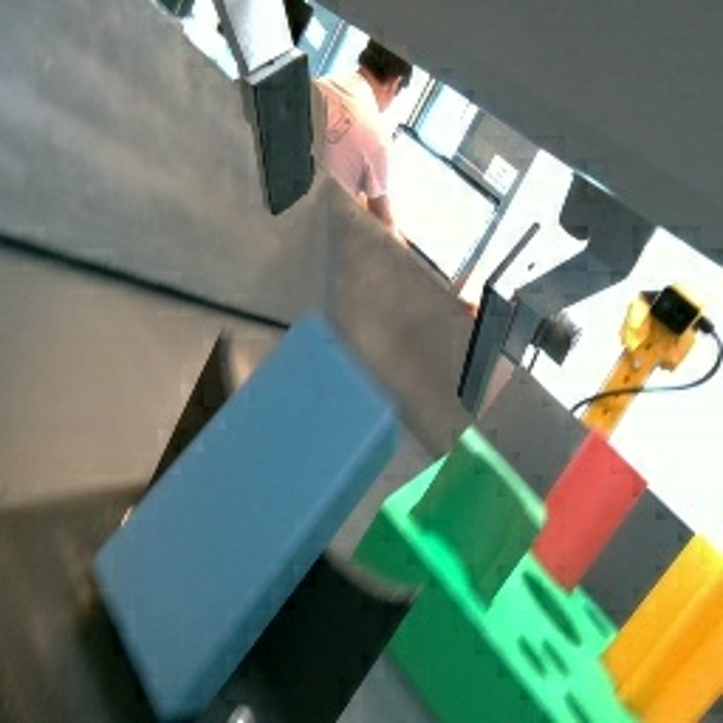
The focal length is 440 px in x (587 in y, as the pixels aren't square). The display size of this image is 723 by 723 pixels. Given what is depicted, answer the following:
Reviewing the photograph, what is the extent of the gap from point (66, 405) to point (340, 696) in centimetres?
17.0

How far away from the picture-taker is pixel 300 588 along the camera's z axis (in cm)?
17.4

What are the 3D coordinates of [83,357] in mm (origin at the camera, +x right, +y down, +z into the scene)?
(-158, -2, 255)

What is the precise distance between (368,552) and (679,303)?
0.481 meters

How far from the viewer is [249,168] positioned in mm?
512

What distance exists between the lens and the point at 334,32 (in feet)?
12.186

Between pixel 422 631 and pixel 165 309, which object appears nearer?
pixel 422 631

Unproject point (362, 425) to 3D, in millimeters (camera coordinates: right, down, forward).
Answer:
(3, 17, 153)

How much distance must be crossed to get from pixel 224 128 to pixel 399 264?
275 mm

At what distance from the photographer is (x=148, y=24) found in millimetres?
399

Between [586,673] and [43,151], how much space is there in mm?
448

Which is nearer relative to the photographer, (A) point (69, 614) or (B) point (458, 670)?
(A) point (69, 614)

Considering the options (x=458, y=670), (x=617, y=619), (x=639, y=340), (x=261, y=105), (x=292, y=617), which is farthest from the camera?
(x=639, y=340)

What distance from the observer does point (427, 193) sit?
2973mm

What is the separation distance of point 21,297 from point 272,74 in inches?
8.22

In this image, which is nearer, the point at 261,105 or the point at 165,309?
the point at 261,105

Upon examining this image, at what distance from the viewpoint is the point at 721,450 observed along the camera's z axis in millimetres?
1550

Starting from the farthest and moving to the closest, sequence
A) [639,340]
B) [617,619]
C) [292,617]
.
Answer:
[639,340] > [617,619] > [292,617]

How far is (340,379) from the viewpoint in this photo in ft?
0.524

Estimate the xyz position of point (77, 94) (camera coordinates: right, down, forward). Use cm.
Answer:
(-20.7, -15.0, 32.7)

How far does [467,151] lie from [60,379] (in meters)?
2.988

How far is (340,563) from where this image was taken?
169 millimetres

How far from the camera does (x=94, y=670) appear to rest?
14.2cm
